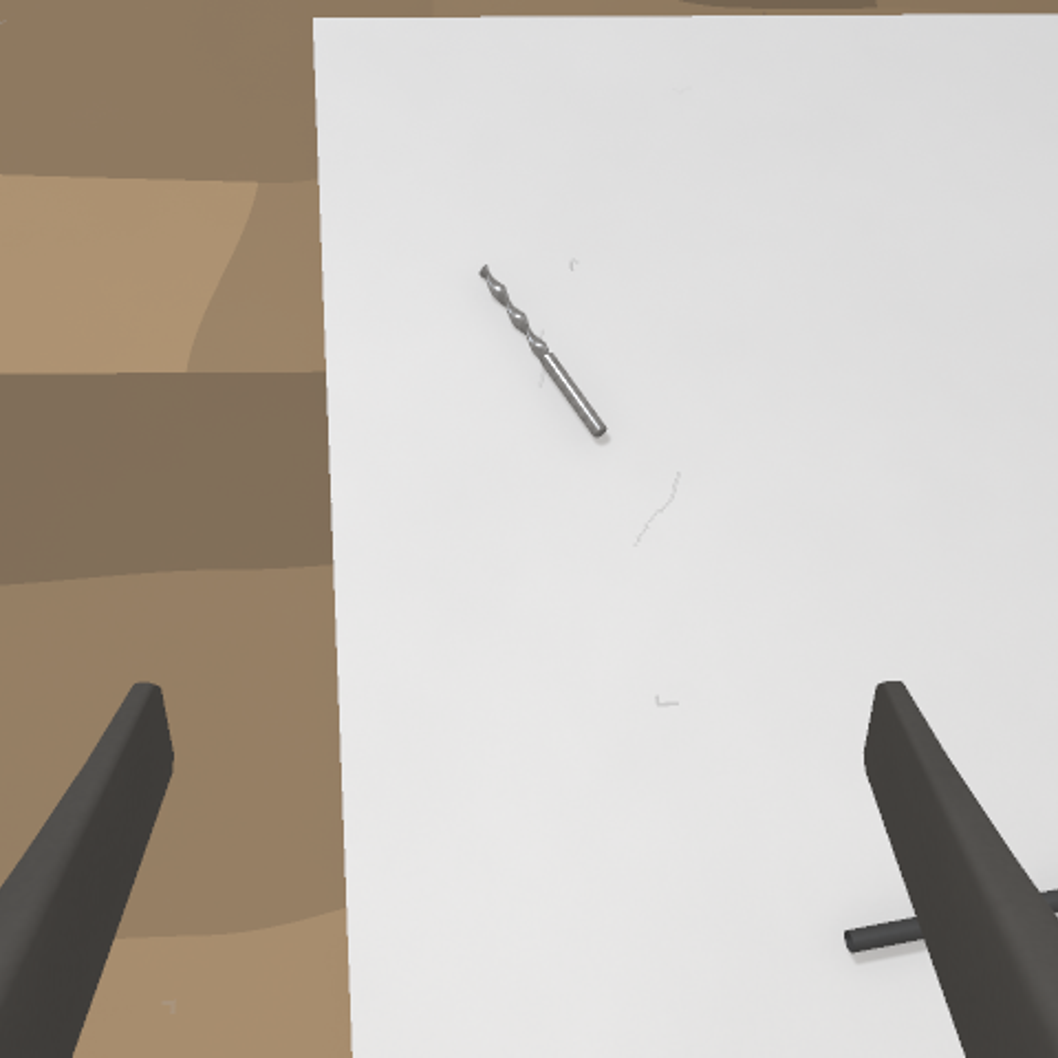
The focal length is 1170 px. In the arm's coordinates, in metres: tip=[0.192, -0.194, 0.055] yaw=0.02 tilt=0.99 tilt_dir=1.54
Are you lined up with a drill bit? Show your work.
Drill bit: at (547, 358)
Going straight down, the gripper lands at: (490, 846)
Error right in the picture ≈ 0.012 m
Error up in the picture ≈ 0.104 m
Picture right, in the arm's axes = (cos(yaw), sin(yaw)) = (cos(0.02), sin(0.02)) = (1.000, 0.020)
Picture up, in the arm's axes = (-sin(yaw), cos(yaw)) = (-0.020, 1.000)
Move = error right × picture right + error up × picture up = 0.012 × (1.000, 0.020) + 0.104 × (-0.020, 1.000) = (0.010, 0.104) m
Target = tip + move = (0.192, -0.194) + (0.010, 0.104) = (0.202, -0.090) m
Length of the move = √(0.010² + 0.104²) = 0.104 m
Lined up (within 0.02 m)? 0.104 ≥ 0.02, so no
